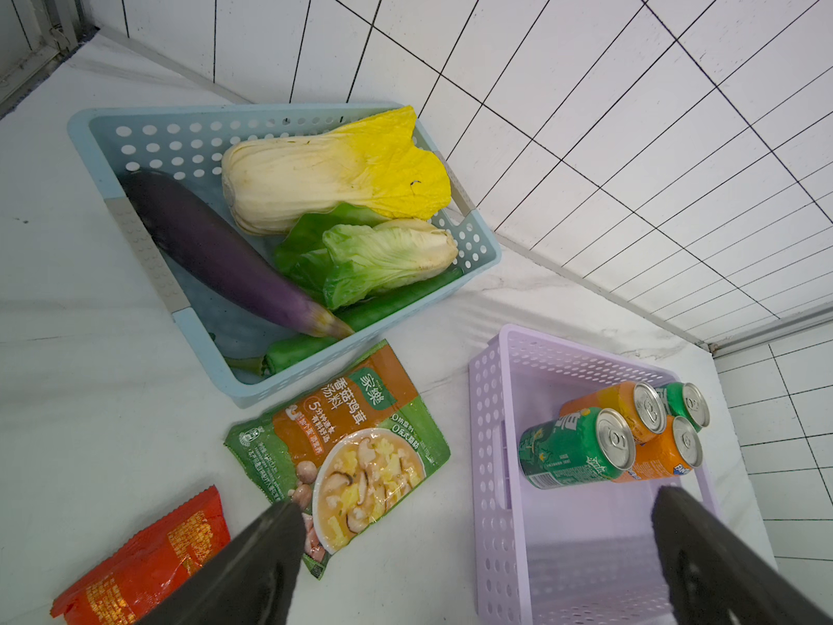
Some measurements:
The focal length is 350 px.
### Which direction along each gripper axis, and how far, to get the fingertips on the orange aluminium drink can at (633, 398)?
Right: 18.9 cm, down: 16.0 cm, forward: 23.8 cm.

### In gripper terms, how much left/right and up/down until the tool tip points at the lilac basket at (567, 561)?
Right: 12.1 cm, down: 32.0 cm.

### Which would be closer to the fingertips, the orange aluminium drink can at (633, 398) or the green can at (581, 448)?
The green can.

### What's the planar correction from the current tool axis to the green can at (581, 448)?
Right: 11.5 cm, down: 16.5 cm.

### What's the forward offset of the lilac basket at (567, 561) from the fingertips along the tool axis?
Roughly 17.1 cm.

